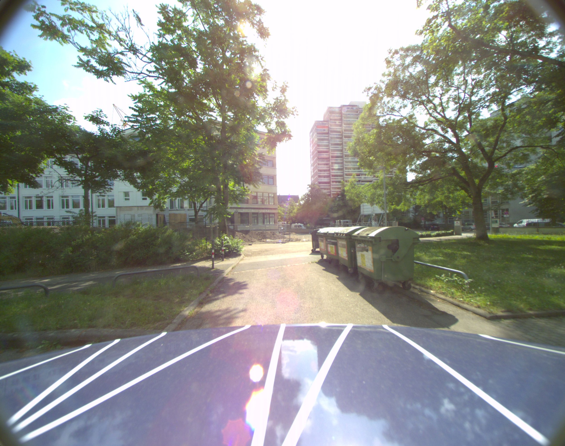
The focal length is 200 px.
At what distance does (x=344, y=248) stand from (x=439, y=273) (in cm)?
311

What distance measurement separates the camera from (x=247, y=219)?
135 ft

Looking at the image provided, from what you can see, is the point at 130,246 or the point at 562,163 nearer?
the point at 130,246

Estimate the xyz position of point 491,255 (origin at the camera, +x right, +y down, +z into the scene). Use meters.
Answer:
(8.95, 1.29, 8.53)

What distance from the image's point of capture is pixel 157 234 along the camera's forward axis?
941 cm

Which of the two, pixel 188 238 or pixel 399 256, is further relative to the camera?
pixel 188 238

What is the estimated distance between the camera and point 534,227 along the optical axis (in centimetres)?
1857

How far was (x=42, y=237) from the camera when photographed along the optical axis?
8097 mm

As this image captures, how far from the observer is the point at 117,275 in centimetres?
749

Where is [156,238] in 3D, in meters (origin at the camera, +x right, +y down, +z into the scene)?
(-5.83, 0.62, 9.13)

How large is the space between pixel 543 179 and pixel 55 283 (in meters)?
27.7

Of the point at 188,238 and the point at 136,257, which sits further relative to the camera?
the point at 188,238

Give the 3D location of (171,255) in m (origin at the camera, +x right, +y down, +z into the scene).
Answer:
(-4.88, 1.33, 8.67)

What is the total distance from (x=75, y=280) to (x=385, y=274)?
9.66 m

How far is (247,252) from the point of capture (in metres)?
13.8

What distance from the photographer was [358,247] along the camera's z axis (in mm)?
4859

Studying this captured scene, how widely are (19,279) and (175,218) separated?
36109mm

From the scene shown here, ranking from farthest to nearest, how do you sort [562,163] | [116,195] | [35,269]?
1. [116,195]
2. [562,163]
3. [35,269]

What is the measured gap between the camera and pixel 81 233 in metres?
8.03

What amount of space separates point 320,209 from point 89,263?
4461 centimetres

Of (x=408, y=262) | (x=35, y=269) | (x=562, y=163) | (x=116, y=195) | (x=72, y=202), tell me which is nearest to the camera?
(x=408, y=262)

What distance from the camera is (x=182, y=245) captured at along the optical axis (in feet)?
30.8

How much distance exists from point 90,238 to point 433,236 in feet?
83.1
